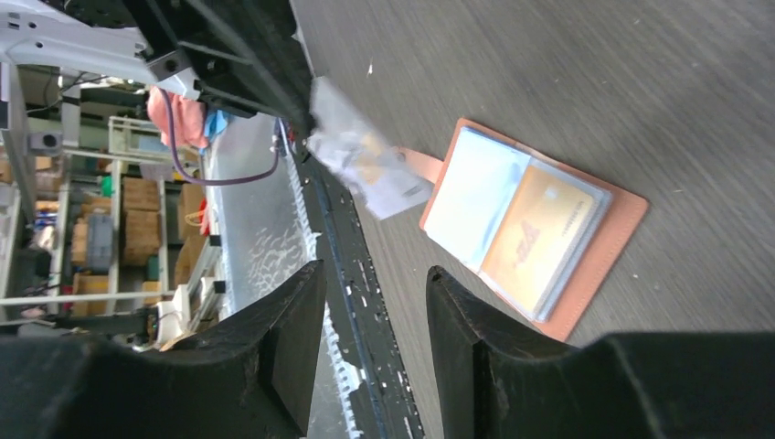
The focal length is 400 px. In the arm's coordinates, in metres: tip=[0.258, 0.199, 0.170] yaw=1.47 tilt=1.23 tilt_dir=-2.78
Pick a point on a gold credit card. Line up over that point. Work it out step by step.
Gold credit card: pixel (550, 206)
Spot straight below the gripper: (567, 274)
Gap right in the picture ~ -0.006 m
Gap up in the picture ~ 0.044 m
Picture right, in the arm's axes = (cos(yaw), sin(yaw)) = (cos(1.47), sin(1.47)) = (0.101, 0.995)
Picture up, in the arm's axes = (-sin(yaw), cos(yaw)) = (-0.995, 0.101)
Move = gap right * picture right + gap up * picture up = -0.006 * (0.101, 0.995) + 0.044 * (-0.995, 0.101) = (-0.044, -0.002) m
Goal = tip + move = (0.258, 0.199) + (-0.044, -0.002) = (0.214, 0.197) m
Length of the move = sqrt((-0.044)**2 + (-0.002)**2) = 0.044 m
Already lined up (within 0.02 m)? 0.044 >= 0.02, so no
